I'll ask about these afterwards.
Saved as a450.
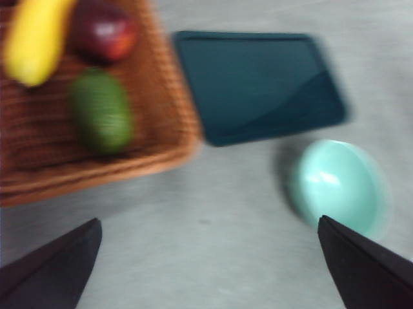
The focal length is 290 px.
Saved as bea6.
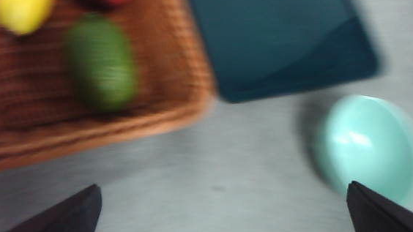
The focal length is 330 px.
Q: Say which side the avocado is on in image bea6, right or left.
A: Left.
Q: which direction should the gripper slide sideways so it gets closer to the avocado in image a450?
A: Left.
